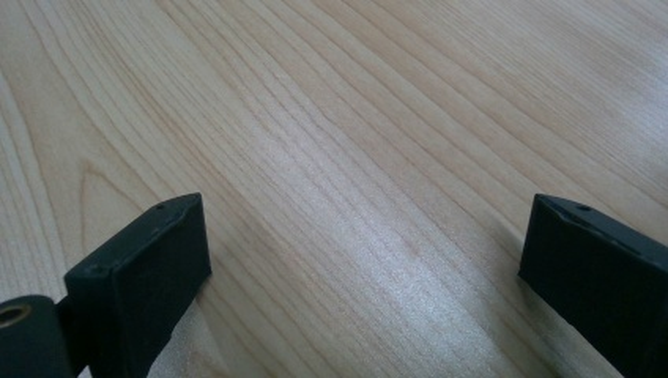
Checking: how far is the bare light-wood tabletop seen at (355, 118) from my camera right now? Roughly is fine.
Around 5 inches

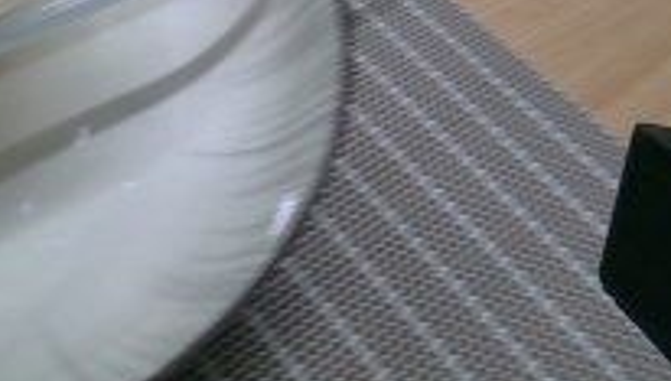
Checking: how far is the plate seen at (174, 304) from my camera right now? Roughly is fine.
Around 4 inches

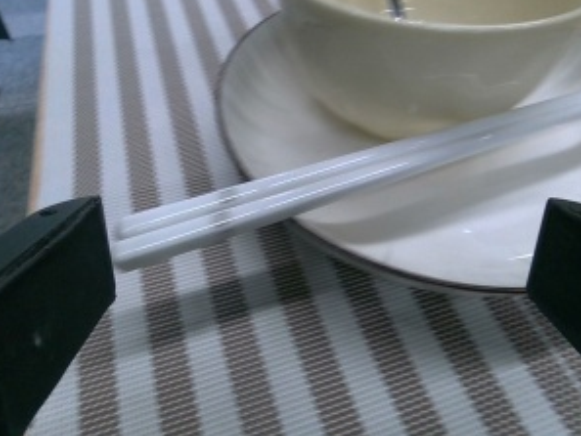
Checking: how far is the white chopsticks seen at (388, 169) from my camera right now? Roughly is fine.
Around 5 inches

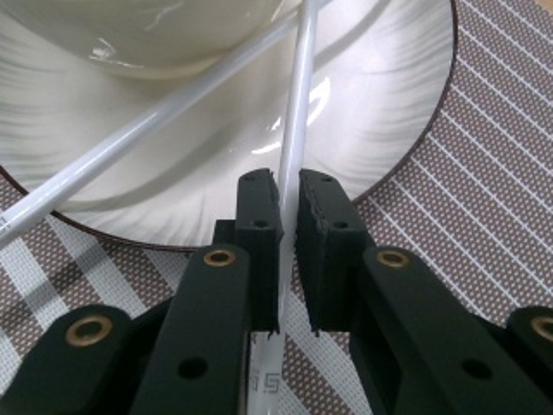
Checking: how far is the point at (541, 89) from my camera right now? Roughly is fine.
Around 7 inches

